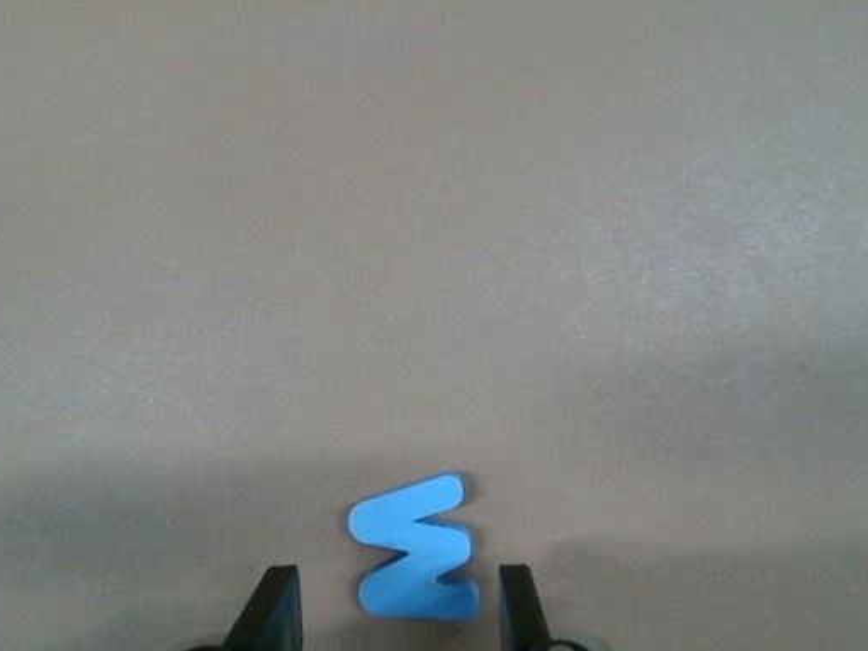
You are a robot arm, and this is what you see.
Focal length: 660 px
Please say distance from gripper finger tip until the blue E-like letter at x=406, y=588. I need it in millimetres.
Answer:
12
